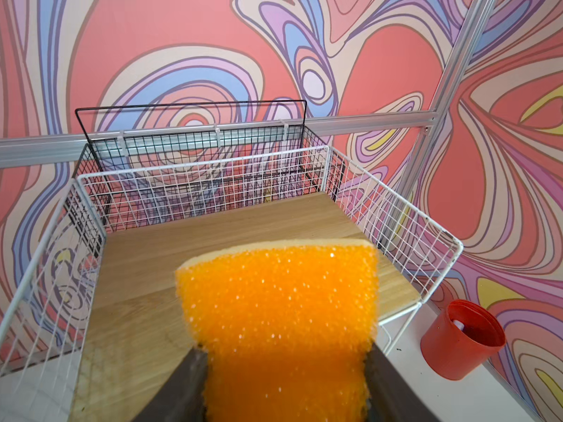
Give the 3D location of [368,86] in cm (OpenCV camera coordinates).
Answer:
(20.3, -26.9, 54.0)

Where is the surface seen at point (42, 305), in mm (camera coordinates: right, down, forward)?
(-513, 189, 517)

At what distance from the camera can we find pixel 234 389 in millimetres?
75

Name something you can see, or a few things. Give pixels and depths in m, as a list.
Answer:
- shelf [134,277]: 0.232 m
- orange sponge [276,303]: 0.075 m

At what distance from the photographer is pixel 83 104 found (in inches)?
14.49

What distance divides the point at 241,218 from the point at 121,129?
27.7cm

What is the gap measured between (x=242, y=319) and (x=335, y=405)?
3.9 centimetres

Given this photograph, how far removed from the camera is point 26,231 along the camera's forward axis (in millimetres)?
431

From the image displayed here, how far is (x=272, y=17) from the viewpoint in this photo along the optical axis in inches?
15.87

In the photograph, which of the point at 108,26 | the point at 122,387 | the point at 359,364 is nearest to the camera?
the point at 359,364

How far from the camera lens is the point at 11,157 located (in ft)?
1.094

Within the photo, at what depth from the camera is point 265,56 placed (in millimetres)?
431

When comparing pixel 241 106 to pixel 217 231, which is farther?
pixel 241 106

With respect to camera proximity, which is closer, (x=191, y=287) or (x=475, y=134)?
(x=191, y=287)

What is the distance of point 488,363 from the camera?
62.2cm

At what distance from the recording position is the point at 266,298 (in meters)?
0.075

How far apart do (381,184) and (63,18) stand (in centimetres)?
45.7

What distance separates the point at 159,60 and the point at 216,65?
89 mm
